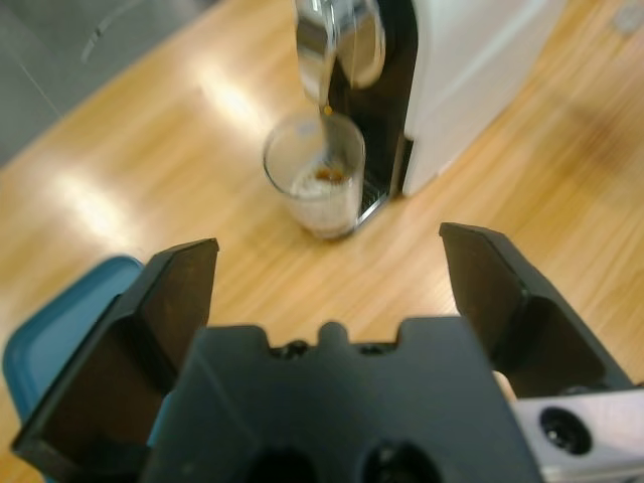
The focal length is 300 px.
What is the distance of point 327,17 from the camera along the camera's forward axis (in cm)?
14.4

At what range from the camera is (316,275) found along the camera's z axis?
0.953 ft

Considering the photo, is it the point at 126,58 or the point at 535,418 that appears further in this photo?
the point at 126,58

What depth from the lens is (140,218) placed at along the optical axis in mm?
331

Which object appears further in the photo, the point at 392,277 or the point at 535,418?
the point at 392,277

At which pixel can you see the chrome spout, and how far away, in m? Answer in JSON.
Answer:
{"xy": [338, 44], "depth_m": 0.153}

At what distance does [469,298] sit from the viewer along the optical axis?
10.0 centimetres

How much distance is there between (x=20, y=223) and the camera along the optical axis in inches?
13.70

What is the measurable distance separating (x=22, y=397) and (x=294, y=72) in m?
0.46

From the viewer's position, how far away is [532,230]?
0.28 m

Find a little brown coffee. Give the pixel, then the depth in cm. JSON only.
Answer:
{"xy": [326, 175], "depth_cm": 28.4}

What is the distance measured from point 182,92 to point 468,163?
1.191 feet

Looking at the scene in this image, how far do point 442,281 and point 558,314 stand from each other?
0.699 ft

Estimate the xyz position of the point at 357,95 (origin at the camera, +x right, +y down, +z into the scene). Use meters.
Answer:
(0.020, -0.112, 0.202)

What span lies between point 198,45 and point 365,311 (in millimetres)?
428

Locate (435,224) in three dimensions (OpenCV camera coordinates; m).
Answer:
(0.105, -0.035, 0.294)

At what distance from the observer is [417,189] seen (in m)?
0.30

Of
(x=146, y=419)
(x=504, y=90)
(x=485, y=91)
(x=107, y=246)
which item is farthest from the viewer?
(x=107, y=246)

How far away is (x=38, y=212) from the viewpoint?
350mm
